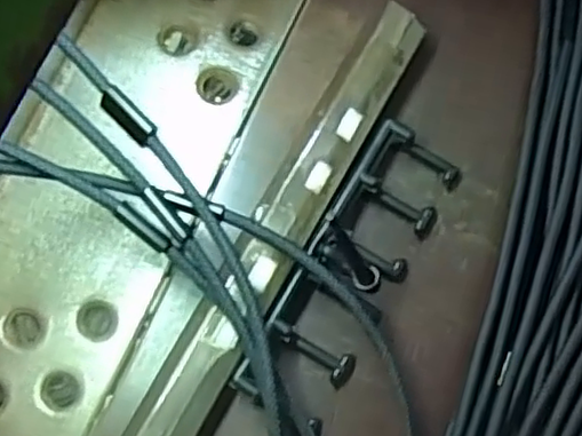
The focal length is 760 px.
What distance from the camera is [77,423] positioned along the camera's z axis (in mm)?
250

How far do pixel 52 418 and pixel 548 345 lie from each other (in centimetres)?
16.7

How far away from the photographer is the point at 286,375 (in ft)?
0.85

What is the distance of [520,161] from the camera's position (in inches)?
11.26

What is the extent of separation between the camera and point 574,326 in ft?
0.84

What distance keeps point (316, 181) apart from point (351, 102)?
1.22 inches

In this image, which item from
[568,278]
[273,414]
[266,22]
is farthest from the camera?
[266,22]

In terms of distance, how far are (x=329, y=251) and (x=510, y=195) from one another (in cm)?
7.6

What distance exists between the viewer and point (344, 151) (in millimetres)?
262

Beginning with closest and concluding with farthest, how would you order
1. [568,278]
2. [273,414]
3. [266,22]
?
1. [273,414]
2. [568,278]
3. [266,22]

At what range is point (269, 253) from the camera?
0.25 m

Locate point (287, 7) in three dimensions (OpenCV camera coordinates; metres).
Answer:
(-0.001, -0.080, 0.294)

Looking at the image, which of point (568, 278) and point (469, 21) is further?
point (469, 21)

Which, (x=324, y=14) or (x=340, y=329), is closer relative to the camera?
(x=340, y=329)

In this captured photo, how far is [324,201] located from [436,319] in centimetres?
5.9

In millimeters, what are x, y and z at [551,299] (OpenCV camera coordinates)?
(88, 28, 261)

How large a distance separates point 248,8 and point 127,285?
0.12 metres

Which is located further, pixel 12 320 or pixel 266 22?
pixel 266 22

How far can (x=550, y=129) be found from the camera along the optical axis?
0.29 m

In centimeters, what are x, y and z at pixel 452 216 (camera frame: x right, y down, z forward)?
(5.9, 0.0, 27.9)

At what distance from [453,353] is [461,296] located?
20 mm

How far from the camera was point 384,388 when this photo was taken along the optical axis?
0.861 feet

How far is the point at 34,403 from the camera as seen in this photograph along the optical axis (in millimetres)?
251
